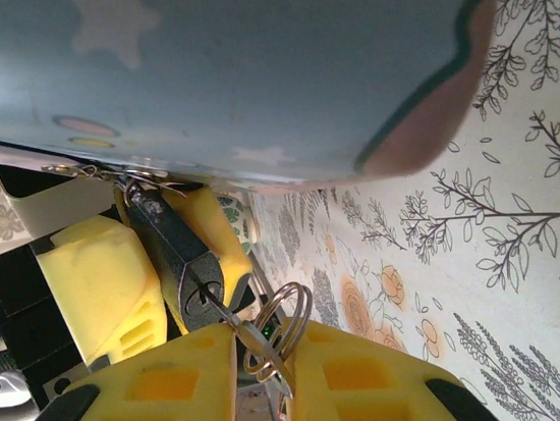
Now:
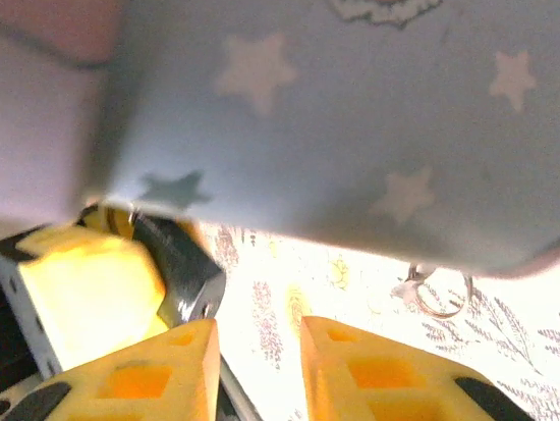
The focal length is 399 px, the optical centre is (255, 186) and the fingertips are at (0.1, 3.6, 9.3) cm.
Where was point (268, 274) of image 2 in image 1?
[326, 264]
